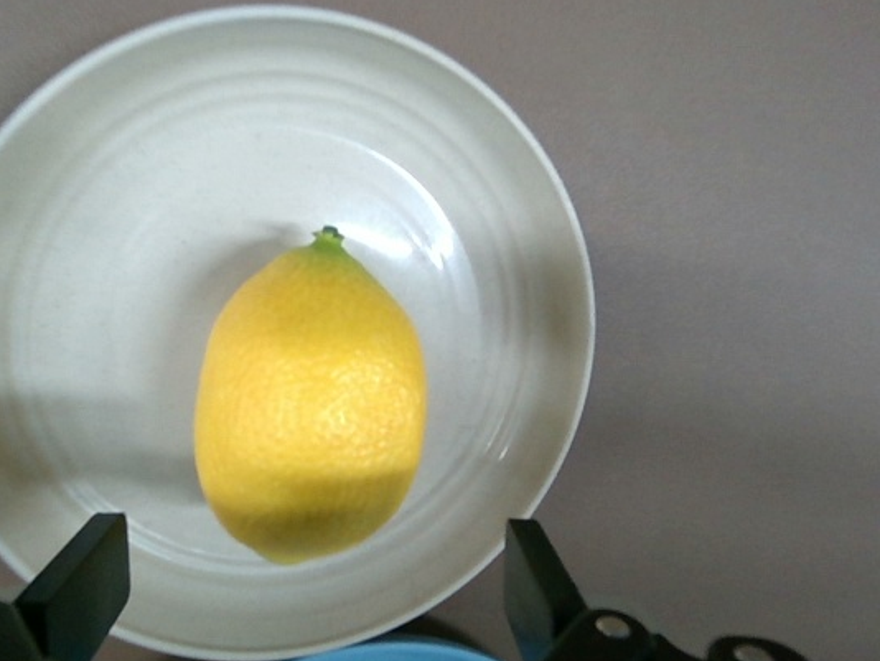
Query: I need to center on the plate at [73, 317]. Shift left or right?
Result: left
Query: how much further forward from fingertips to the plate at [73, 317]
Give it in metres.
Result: 0.03 m
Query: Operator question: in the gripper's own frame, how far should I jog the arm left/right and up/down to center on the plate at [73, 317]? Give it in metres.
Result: left: 0.07 m, then up: 0.06 m
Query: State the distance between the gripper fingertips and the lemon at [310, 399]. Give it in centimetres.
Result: 4 cm
